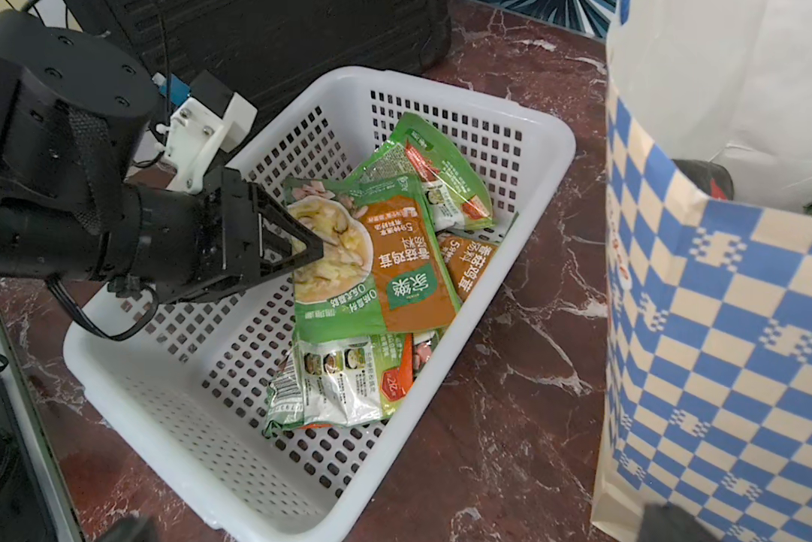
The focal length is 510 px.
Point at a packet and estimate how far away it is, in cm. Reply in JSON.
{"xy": [416, 150], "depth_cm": 49.7}
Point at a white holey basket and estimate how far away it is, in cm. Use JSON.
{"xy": [296, 526], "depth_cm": 28.4}
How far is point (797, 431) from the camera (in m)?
0.160
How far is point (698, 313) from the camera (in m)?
0.153
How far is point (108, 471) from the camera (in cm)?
41.9
